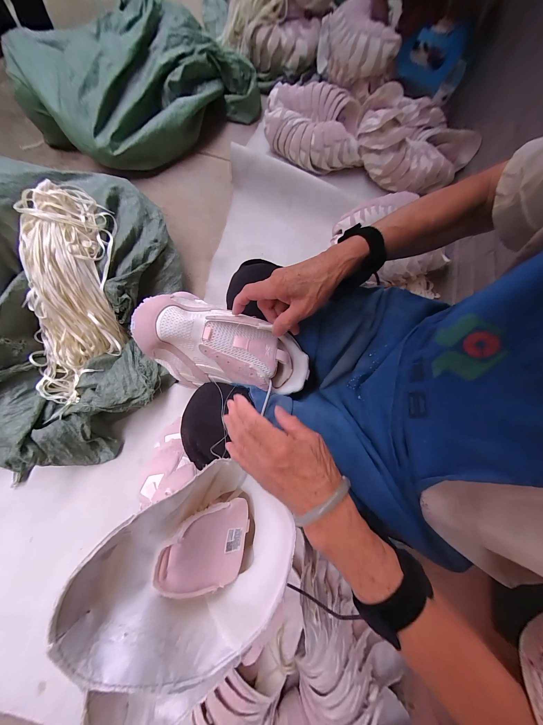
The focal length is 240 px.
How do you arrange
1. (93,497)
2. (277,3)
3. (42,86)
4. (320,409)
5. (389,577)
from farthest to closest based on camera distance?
(277,3) → (42,86) → (93,497) → (320,409) → (389,577)

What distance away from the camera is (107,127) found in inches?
34.84

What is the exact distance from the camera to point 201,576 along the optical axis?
0.26 m

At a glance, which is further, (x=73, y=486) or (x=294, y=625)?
(x=73, y=486)

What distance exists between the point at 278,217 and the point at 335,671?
1323mm

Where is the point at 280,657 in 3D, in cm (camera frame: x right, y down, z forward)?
(1.7, 55.4, 45.7)

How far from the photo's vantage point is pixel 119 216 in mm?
672

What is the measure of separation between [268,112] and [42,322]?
118.1 centimetres

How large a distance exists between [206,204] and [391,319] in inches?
34.58

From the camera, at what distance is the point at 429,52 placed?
132.3 cm

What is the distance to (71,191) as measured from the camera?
644 mm

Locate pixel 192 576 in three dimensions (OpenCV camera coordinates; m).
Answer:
(-0.080, 0.216, 0.245)

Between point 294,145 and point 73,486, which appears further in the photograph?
point 294,145

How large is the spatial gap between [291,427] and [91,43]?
145.7cm

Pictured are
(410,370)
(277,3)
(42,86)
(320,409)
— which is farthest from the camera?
(277,3)

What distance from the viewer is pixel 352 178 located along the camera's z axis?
101.7 centimetres

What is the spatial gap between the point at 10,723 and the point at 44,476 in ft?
1.65

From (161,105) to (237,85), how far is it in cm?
34.4

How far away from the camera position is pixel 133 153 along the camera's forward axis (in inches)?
35.89

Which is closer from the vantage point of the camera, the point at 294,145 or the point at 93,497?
the point at 93,497

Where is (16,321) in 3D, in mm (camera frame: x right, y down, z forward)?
(-623, -100, 593)

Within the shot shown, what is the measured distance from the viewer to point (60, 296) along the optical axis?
23.26 inches

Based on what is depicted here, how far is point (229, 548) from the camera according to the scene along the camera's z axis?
11.48 inches
